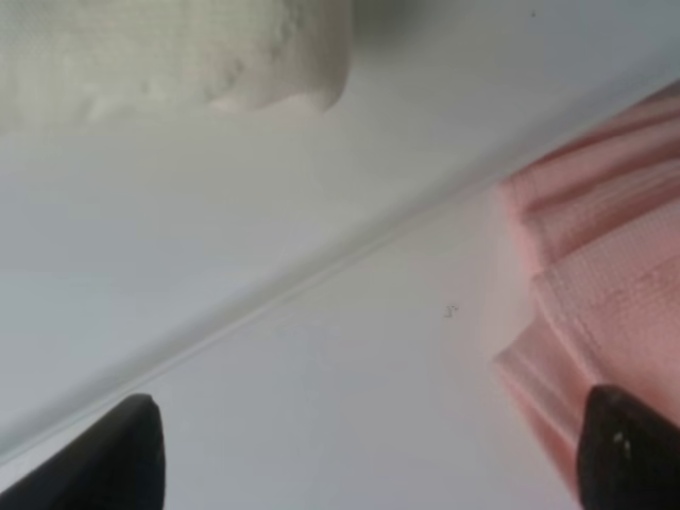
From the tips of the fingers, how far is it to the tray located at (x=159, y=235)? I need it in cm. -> The tray located at (x=159, y=235) sits 10.1 centimetres from the gripper's fingertips.
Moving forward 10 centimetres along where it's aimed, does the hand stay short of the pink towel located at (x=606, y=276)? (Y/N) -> N
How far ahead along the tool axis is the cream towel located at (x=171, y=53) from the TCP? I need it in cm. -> In the pointing direction, the distance still to close between the jaws and the cream towel located at (x=171, y=53) is 1.4 centimetres.
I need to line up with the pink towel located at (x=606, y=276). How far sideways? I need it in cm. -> Laterally, the pink towel located at (x=606, y=276) lies away from the gripper tips by 8.0 centimetres right.
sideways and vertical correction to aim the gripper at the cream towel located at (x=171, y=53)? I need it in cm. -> You point straight at the cream towel located at (x=171, y=53) after moving 3.3 centimetres left and 6.5 centimetres up.
